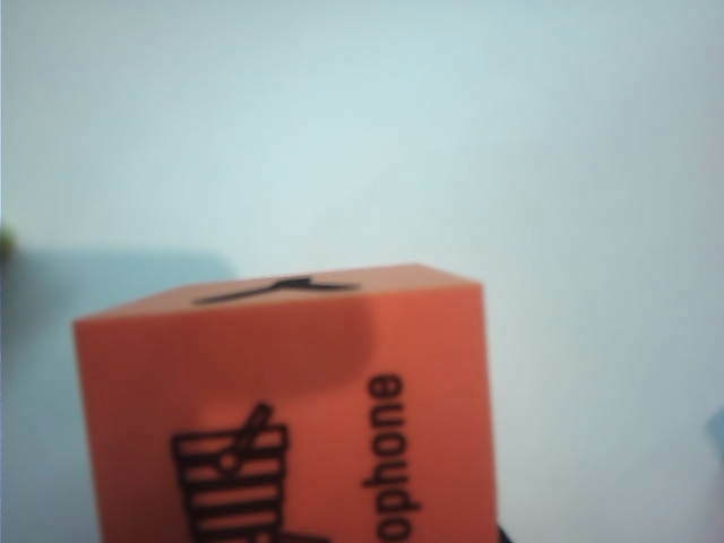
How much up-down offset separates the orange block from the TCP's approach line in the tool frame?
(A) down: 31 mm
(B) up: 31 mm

B

